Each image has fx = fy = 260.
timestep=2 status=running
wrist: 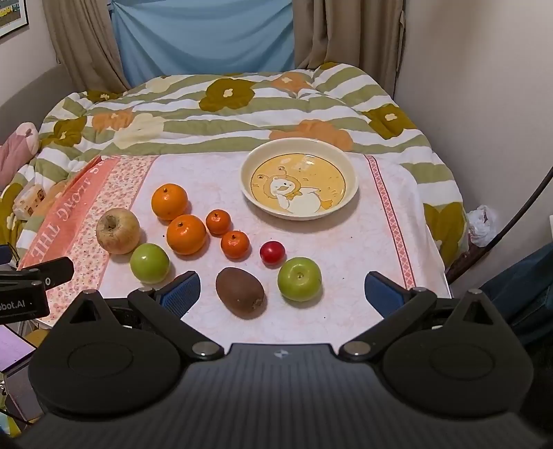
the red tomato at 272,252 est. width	35 millimetres
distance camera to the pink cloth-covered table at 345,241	368 millimetres
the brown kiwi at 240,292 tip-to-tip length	72 millimetres
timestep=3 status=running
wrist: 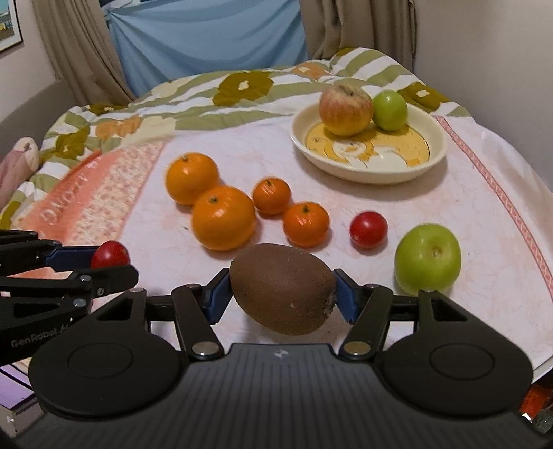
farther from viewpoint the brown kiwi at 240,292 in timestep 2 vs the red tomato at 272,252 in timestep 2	The red tomato
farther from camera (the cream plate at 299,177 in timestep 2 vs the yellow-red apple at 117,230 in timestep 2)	The cream plate
